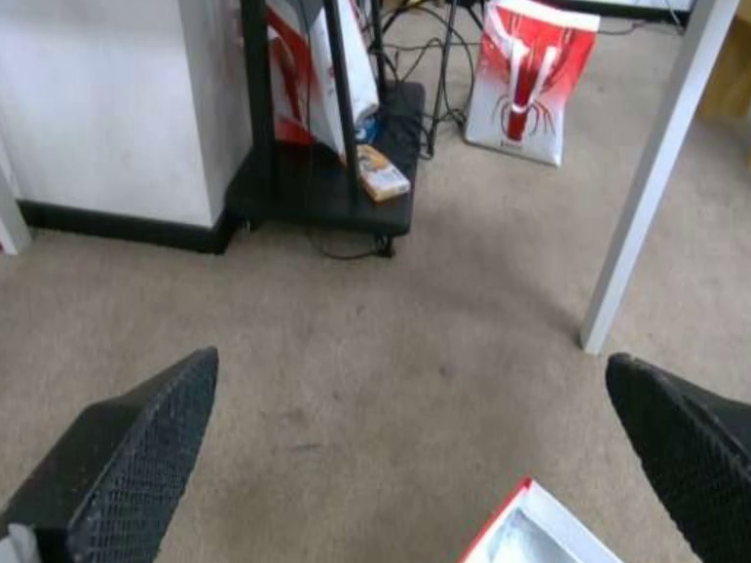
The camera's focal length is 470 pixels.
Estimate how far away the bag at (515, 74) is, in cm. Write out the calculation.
Physical size ~ 26.4 cm
Endpoints: (477, 65), (572, 89)
Size in the image = sqrt((572 - 477)**2 + (89 - 65)**2) = 98 px
Depth = focal length * physical size / size in the image = 470 * 26.4 / 98 = 126.6 cm
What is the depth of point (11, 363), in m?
0.814
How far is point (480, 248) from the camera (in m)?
1.112
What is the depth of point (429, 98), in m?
1.551
